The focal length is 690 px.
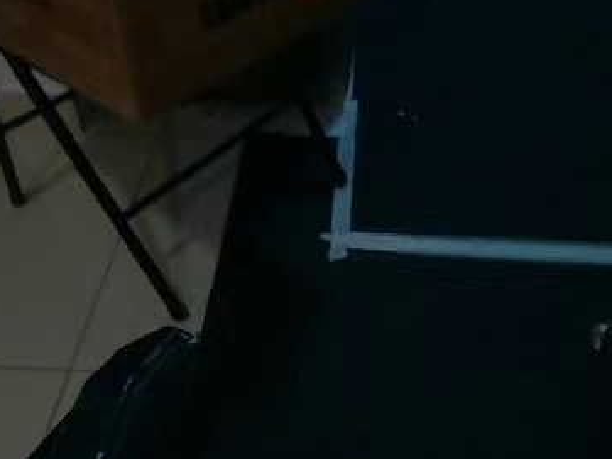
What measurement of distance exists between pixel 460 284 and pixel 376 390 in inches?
9.38

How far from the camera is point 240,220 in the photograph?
118.9 centimetres

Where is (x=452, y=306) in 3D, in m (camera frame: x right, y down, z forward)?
(0.223, 0.117, 1.039)

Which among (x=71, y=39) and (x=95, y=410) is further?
(x=71, y=39)

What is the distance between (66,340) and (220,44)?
0.51m

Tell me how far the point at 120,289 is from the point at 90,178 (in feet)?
0.72

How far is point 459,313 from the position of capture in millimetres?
1027

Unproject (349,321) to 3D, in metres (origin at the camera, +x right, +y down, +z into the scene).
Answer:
(0.066, 0.137, 1.025)

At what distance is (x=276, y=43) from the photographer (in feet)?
2.74

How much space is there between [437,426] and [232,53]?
1.740ft

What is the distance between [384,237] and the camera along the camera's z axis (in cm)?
115.2

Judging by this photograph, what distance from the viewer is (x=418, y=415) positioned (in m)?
0.91

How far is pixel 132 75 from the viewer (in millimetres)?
691

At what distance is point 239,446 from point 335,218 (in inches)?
17.37

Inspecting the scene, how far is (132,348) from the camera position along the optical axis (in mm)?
100

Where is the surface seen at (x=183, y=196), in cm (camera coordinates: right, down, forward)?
(-21.2, -5.6, 123.7)

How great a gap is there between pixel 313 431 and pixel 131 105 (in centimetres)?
46.7

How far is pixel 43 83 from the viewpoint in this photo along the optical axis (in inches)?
55.43

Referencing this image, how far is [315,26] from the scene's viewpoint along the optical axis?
0.88 meters
